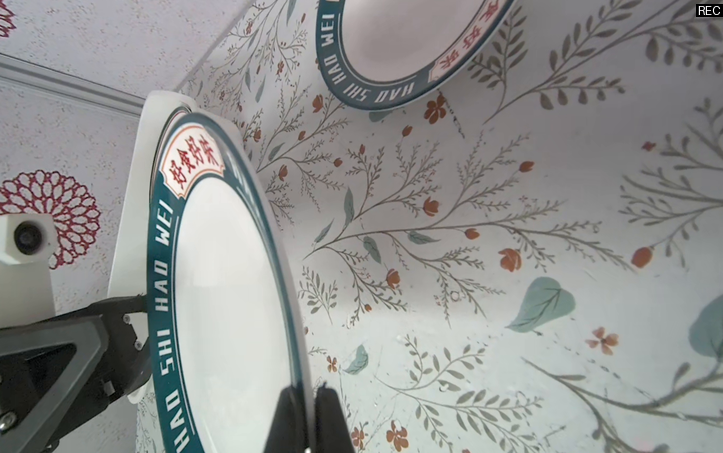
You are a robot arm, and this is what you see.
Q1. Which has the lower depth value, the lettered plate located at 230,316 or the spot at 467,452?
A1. the lettered plate located at 230,316

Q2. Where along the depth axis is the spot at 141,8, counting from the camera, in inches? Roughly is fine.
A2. approx. 18 inches

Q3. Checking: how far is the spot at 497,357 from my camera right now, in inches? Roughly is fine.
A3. approx. 8 inches

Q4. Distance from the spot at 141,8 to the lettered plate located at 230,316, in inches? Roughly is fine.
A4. approx. 21 inches

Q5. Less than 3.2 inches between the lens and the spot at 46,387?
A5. no

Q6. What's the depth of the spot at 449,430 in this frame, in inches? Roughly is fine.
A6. approx. 9 inches

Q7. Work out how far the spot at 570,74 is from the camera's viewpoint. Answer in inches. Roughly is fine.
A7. approx. 8 inches

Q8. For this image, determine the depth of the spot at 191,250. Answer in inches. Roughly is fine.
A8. approx. 7 inches

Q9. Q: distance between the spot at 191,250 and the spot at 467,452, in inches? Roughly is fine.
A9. approx. 7 inches

